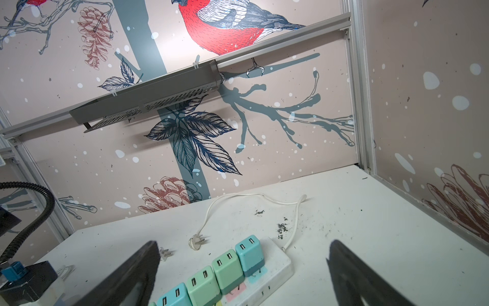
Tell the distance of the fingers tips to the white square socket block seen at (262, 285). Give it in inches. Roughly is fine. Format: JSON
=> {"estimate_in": 9}
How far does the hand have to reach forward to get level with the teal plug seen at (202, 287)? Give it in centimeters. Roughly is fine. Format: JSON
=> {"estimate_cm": 8}
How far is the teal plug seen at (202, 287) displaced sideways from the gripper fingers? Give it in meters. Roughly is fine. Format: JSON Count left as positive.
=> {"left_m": 0.06}
